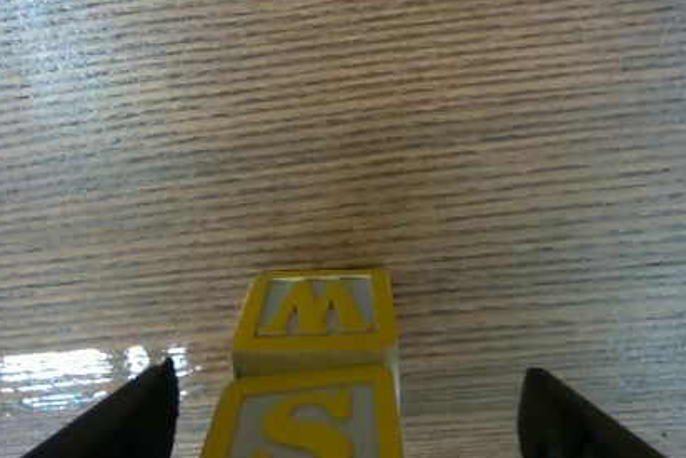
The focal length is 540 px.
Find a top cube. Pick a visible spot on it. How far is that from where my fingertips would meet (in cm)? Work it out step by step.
Where the fingertips would meet: at (346, 393), depth: about 9.5 cm
Top cube: at (317, 323), depth: about 10.3 cm
Forward = object depth - fingertip depth = 10.3 - 9.5 = 0.8 cm
Right of the fingertips: about -0.6 cm
Down from the fingertips: about -1.0 cm
Straight-line distance = sqrt(forward^2 + right^2 + down^2) = sqrt(0.8^2 + (-0.6)^2 + (-1.0)^2) = 1.4 cm
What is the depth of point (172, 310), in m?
0.127
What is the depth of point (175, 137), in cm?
11.4
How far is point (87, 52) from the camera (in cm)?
10.8
